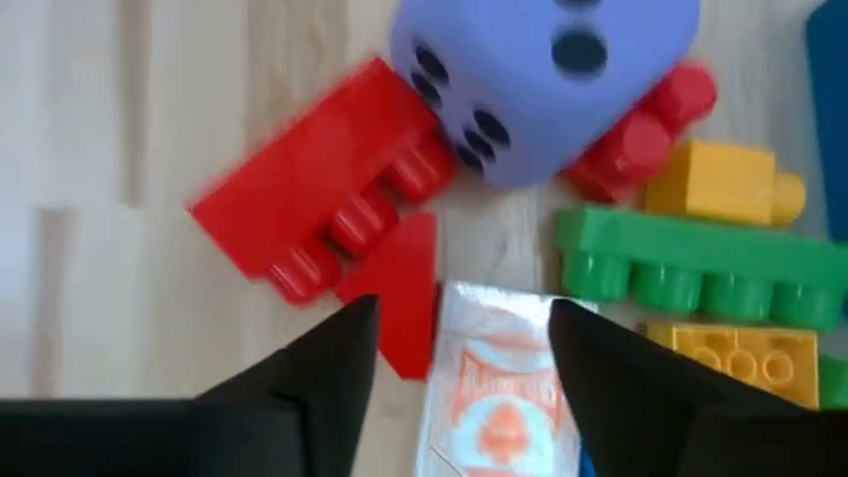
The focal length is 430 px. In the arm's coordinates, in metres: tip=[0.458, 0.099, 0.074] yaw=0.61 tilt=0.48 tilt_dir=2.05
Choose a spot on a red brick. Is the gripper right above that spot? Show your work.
Red brick: at (318, 219)
Spot straight below the gripper: (439, 306)
Offset right in the image ≈ -0.048 m
Offset up in the image ≈ 0.033 m
Image right, in the arm's axes = (cos(yaw), sin(yaw)) = (cos(0.61), sin(0.61)) = (0.820, 0.573)
Image up, in the arm's axes = (-sin(yaw), cos(yaw)) = (-0.573, 0.820)
Move = offset right · image right + offset up · image up = -0.048 · (0.820, 0.573) + 0.033 · (-0.573, 0.820) = (-0.058, 0.000) m
New position = tip + move = (0.458, 0.099) + (-0.058, 0.000) = (0.400, 0.099) m
Distance to move = √((-0.058)² + 0.000²) = 0.058 m
Lined up (within 0.02 m)? 0.058 ≥ 0.02, so no
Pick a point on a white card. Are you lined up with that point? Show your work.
White card: at (494, 384)
Spot straight below the gripper: (439, 306)
Offset right in the image ≈ 0.022 m
Offset up in the image ≈ -0.033 m
Image right, in the arm's axes = (cos(yaw), sin(yaw)) = (cos(0.61), sin(0.61)) = (0.820, 0.573)
Image up, in the arm's axes = (-sin(yaw), cos(yaw)) = (-0.573, 0.820)
Move = offset right · image right + offset up · image up = 0.022 · (0.820, 0.573) + (-0.033) · (-0.573, 0.820) = (0.037, -0.014) m
New position = tip + move = (0.458, 0.099) + (0.037, -0.014) = (0.495, 0.085) m
Distance to move = √(0.037² + (-0.014)²) = 0.040 m
Lined up (within 0.02 m)? 0.040 ≥ 0.02, so no
